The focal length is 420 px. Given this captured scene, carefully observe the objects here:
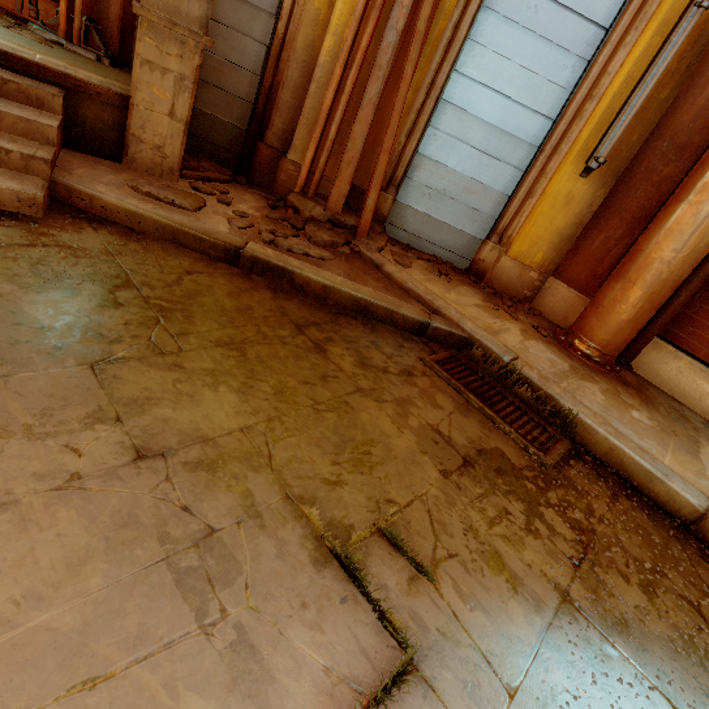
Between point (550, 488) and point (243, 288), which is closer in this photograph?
point (550, 488)

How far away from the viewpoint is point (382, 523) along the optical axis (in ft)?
5.85

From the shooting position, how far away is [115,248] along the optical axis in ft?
8.80

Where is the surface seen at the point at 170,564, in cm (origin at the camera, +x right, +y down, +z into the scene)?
(-58, 66, 134)

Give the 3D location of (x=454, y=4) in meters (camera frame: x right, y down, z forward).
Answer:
(0.91, -3.20, 3.69)

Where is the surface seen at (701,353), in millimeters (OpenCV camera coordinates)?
(3397, -11, 4059)

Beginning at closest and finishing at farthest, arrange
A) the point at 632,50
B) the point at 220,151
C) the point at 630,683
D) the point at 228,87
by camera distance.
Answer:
the point at 630,683
the point at 632,50
the point at 228,87
the point at 220,151

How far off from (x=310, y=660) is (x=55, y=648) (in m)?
0.68

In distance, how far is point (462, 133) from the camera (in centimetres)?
438

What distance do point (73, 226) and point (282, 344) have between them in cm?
159

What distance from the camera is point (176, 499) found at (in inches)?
59.6

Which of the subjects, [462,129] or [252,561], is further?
[462,129]

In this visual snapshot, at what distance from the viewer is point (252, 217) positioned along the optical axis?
3798 mm

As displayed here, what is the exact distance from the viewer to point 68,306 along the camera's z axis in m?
2.08

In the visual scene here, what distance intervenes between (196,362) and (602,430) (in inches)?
106

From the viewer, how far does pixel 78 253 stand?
248cm

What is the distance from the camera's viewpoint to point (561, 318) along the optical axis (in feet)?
15.7

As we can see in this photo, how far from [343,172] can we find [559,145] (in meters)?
2.31

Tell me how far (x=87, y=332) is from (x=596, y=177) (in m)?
4.74

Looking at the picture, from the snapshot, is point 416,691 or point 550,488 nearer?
point 416,691

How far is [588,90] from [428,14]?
5.88ft

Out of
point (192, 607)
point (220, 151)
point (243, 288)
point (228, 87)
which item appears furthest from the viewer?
point (220, 151)

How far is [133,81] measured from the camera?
3191mm
